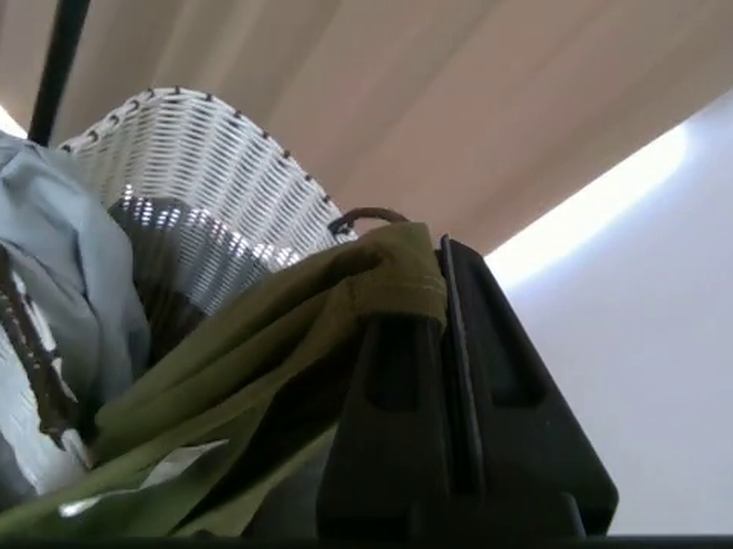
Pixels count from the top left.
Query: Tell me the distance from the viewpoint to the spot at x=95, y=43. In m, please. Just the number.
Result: 0.728
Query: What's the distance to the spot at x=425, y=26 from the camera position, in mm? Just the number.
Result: 698
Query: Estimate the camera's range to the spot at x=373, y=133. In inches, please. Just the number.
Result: 33.2
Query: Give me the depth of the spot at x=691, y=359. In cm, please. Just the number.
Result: 64.2
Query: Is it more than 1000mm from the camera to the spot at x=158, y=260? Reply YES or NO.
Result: NO
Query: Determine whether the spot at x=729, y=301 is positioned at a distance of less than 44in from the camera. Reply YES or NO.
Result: YES
